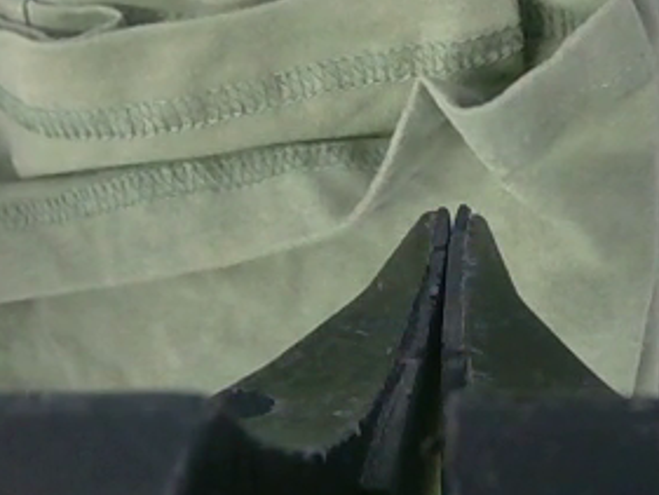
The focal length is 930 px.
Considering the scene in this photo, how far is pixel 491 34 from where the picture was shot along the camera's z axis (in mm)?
164

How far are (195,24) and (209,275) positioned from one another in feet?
0.20

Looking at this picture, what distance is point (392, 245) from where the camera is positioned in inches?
7.60

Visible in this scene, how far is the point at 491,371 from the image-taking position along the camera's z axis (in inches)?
3.33

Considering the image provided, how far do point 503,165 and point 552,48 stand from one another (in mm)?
27

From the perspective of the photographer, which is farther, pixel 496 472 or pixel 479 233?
pixel 479 233

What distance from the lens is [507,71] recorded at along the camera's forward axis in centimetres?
16.9

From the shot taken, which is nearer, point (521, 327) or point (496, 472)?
point (496, 472)

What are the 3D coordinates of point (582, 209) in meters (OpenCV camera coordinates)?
(0.048, -0.007, 0.170)

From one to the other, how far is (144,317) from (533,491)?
7.87 inches

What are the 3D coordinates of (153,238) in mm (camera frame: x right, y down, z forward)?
(-34, -2, 193)

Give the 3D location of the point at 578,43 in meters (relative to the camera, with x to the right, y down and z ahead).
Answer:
(0.042, -0.034, 0.149)

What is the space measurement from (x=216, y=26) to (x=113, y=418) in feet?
0.46

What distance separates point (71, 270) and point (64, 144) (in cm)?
2.8

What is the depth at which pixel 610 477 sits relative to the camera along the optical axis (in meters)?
0.03

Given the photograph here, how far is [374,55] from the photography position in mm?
171

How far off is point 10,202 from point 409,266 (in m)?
0.13

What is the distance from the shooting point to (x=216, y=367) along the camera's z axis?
0.728ft

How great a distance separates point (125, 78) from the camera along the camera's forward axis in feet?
0.59

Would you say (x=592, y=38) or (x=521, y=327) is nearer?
(x=521, y=327)

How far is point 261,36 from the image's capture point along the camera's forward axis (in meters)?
0.17

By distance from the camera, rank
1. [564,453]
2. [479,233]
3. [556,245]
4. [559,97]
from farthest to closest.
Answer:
[556,245], [559,97], [479,233], [564,453]

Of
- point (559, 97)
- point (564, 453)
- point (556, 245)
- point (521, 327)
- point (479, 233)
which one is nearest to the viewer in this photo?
point (564, 453)
